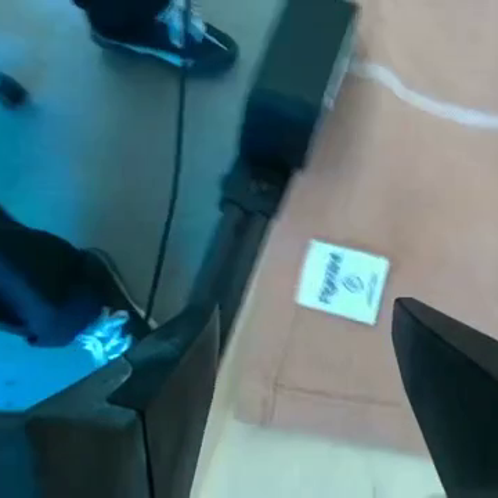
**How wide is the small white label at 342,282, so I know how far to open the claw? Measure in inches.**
1.3 in

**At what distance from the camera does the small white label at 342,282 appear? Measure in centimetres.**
17.1 cm

